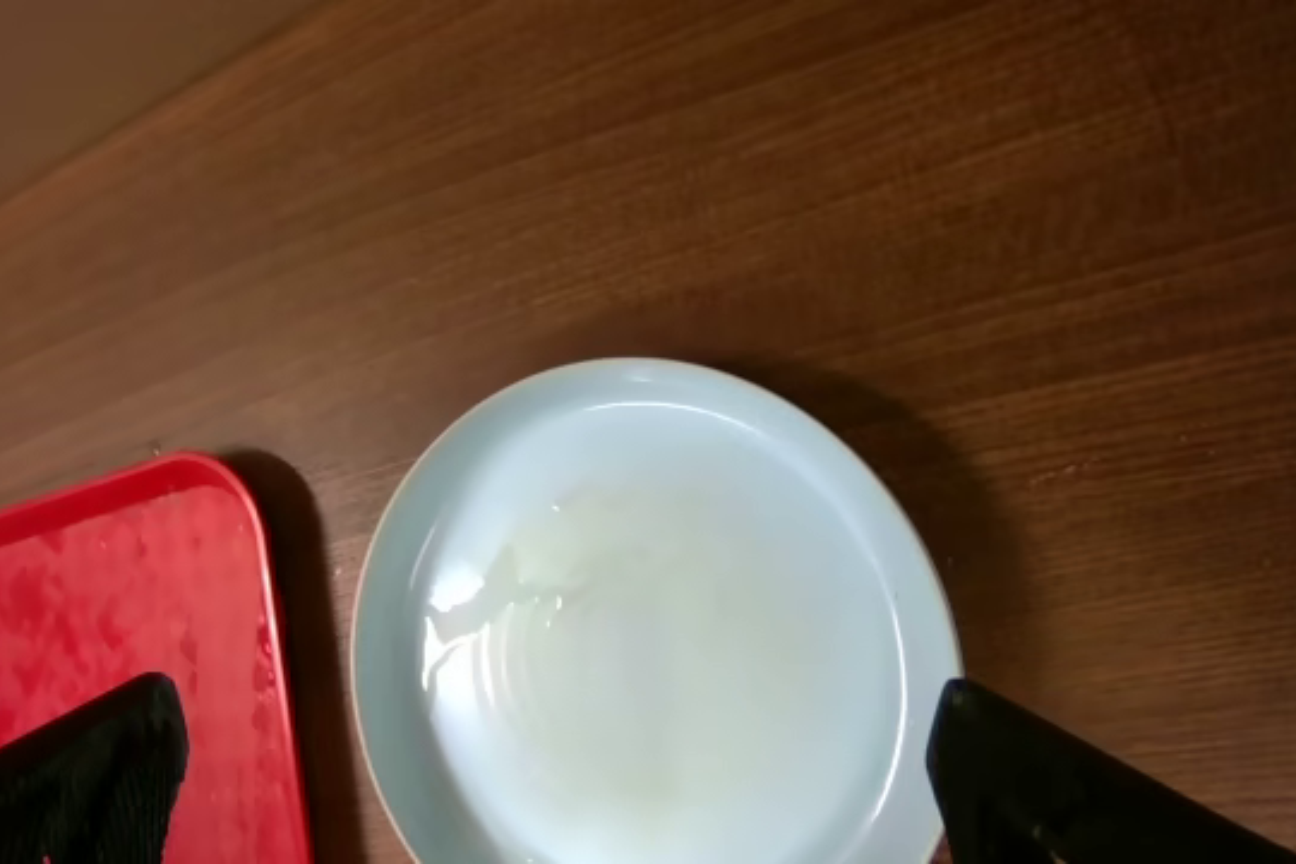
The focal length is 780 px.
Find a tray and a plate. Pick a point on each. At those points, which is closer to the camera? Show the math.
Tray: at (97, 586), depth ≈ 35.2 cm
Plate: at (656, 651), depth ≈ 24.9 cm
Comparison: 24.9 < 35.2
Closer: plate
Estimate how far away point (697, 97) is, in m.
0.269
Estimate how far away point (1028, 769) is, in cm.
7.6
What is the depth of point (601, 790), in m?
0.251
